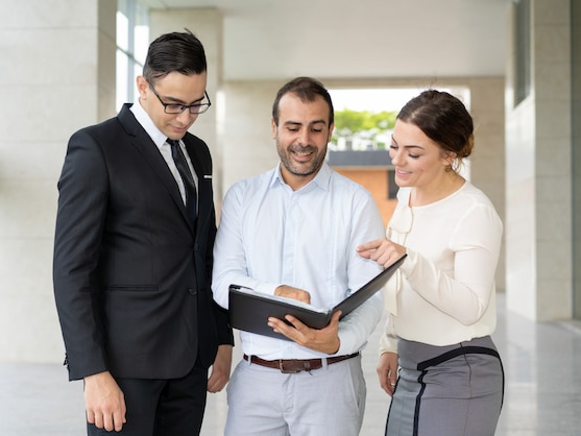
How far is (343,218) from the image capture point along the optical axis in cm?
269

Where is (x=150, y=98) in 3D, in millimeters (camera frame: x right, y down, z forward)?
(-480, -410, 2739)

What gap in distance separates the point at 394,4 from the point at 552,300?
660cm

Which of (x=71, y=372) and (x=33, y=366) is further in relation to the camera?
(x=33, y=366)

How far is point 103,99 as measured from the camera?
32.5 feet

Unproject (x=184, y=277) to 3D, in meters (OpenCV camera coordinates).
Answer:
(-0.36, 0.21, 2.73)

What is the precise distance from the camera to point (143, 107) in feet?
9.18

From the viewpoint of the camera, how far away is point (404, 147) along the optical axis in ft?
8.73

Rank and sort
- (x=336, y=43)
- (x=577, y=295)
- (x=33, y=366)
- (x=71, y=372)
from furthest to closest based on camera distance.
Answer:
1. (x=336, y=43)
2. (x=577, y=295)
3. (x=33, y=366)
4. (x=71, y=372)

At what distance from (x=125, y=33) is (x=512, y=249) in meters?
8.32

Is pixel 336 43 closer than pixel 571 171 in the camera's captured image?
No

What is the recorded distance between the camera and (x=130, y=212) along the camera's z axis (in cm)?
263

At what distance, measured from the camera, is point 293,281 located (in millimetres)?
2682

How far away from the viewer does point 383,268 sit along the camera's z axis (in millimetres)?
2548

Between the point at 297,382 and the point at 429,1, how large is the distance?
1425 cm

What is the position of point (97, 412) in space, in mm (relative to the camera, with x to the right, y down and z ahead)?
(-605, 610, 2496)

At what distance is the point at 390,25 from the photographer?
58.0ft

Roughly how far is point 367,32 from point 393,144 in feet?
53.1

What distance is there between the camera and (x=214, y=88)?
15.5 m

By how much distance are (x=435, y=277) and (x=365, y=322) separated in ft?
0.98

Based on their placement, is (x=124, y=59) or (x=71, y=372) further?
(x=124, y=59)

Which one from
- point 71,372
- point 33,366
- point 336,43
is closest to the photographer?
point 71,372

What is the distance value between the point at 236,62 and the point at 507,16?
25.8 ft
